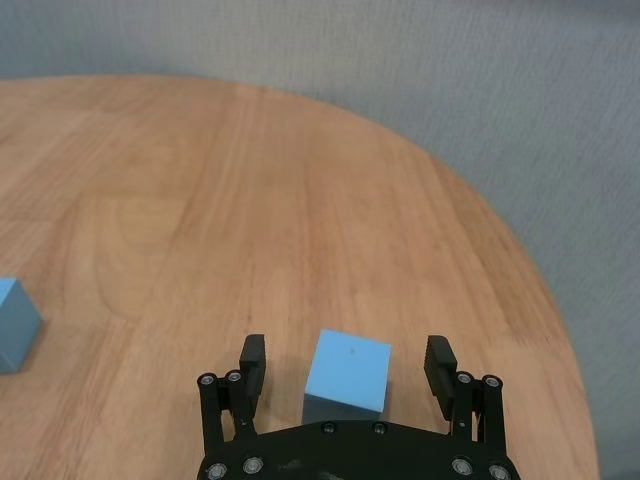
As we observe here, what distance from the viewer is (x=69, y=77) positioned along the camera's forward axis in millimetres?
430

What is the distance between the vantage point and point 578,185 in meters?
0.442

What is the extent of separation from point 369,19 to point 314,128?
0.124m

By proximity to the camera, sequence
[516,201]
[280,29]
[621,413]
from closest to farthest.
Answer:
[280,29], [516,201], [621,413]

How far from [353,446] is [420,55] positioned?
0.392 meters

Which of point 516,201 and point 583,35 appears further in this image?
point 516,201

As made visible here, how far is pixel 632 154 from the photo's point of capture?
16.03 inches

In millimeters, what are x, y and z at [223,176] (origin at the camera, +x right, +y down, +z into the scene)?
(-75, -51, 307)

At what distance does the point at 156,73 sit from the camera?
48.0 cm

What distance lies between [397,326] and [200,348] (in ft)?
0.333

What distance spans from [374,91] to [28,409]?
0.401 metres

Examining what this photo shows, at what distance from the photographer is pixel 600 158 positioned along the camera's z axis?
1.370 ft

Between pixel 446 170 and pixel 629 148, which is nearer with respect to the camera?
pixel 446 170

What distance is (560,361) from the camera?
0.201m

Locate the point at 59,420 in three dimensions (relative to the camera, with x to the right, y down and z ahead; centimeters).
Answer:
(-10.7, 7.3, 16.0)

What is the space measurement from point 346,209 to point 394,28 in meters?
0.221

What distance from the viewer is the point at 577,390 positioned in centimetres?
19.0

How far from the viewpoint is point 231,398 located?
12.9 cm

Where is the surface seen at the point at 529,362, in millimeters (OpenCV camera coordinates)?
(107, 61, 200)

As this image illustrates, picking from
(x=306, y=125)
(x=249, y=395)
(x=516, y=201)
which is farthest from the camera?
(x=516, y=201)

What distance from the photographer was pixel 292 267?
0.238m

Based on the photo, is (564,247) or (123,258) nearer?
(123,258)

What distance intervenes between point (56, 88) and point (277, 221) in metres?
0.315
